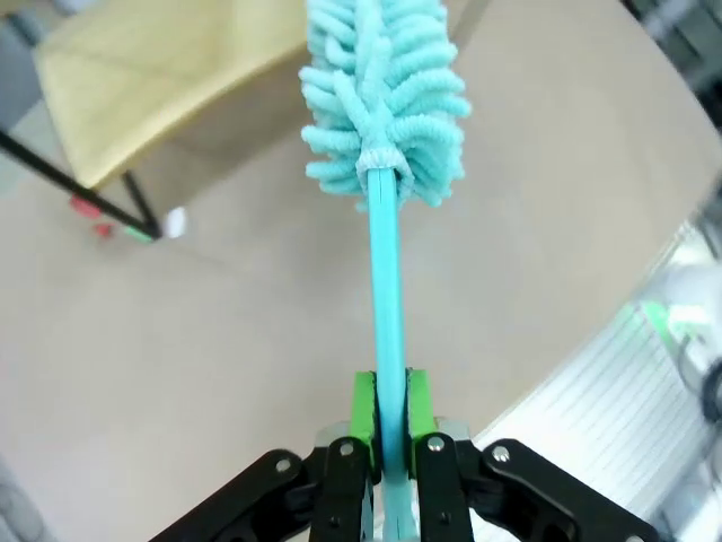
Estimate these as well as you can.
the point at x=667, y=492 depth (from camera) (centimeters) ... 57.7
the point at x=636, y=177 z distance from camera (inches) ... 18.7
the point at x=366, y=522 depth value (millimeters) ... 83
